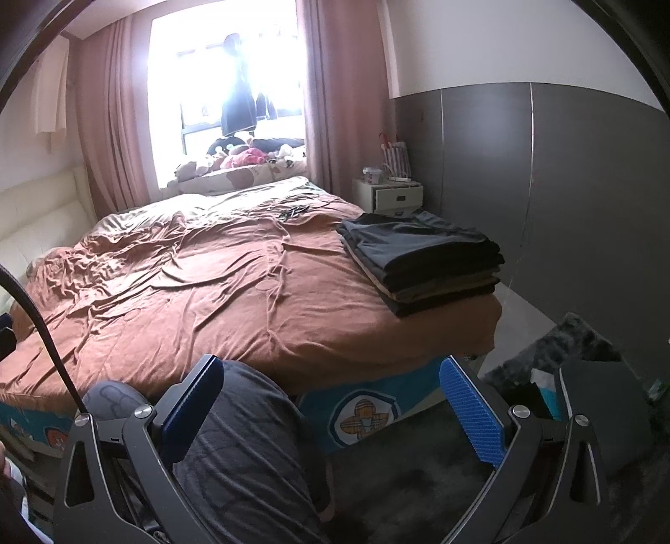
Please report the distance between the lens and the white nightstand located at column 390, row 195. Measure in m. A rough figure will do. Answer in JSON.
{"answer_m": 1.8}
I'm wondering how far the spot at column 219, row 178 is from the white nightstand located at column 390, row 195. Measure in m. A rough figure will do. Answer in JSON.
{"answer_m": 1.3}
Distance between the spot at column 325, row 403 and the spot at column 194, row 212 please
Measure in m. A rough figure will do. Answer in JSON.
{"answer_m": 1.2}
